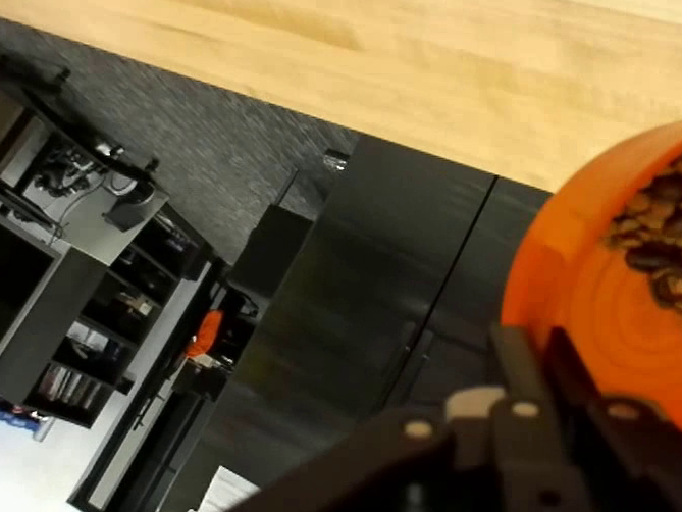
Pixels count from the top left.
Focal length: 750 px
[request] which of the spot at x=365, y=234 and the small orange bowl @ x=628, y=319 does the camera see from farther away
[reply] spot at x=365, y=234
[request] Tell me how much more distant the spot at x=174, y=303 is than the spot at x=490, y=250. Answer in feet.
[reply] 7.1
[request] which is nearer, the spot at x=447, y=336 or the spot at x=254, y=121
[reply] spot at x=447, y=336
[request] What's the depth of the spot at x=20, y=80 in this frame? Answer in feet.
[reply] 11.9
